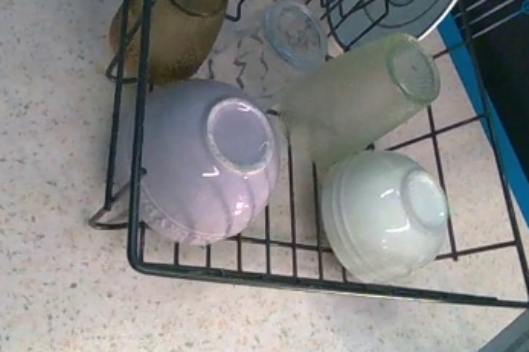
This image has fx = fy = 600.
Query: Which way, right or left, should a helper shove the pale cup near (360, 90), as seen by the camera, so the gap between it and the gripper shrinks?
Result: left
Query: If the picture were rotated 90 degrees clockwise, would the brown cup near (171, 16) appear below or above the pale cup near (360, 90)?
Result: above
Query: From the camera's view, if a tape measure were pulled out from the brown cup near (171, 16) to reach the gripper, which way would it extend, right or left?
Result: right
